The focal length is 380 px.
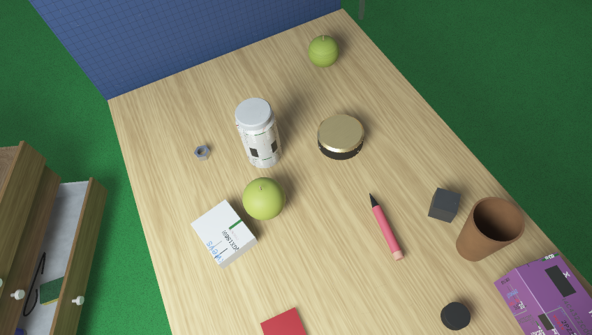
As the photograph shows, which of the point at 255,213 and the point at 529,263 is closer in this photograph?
the point at 529,263

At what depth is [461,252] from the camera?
1.898 ft

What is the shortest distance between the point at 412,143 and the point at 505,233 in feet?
0.758

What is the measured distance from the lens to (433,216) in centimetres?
61.7

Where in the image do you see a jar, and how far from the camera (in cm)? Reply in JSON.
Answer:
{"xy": [258, 132], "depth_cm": 60.1}

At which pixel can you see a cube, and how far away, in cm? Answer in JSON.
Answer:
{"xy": [444, 205], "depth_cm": 59.4}

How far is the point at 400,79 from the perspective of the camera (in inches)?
30.76

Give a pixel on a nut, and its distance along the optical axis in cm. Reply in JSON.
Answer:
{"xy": [204, 155], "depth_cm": 70.8}

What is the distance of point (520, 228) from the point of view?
1.624 feet

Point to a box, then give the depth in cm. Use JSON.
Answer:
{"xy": [224, 234], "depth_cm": 60.8}

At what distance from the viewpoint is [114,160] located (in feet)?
5.383

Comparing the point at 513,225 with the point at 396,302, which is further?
the point at 396,302

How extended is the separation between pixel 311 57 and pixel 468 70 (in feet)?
4.049

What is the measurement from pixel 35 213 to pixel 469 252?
4.045 ft

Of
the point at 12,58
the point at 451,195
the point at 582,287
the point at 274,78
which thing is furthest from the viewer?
the point at 12,58

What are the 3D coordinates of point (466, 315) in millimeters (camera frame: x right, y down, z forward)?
(236, 204, 524)

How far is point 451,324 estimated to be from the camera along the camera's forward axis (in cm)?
51.9

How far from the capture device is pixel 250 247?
61.9 centimetres

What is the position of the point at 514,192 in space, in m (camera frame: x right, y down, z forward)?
(0.816, 0.095, 1.411)

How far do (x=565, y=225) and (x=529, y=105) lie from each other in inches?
21.41

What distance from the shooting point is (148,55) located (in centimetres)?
81.6
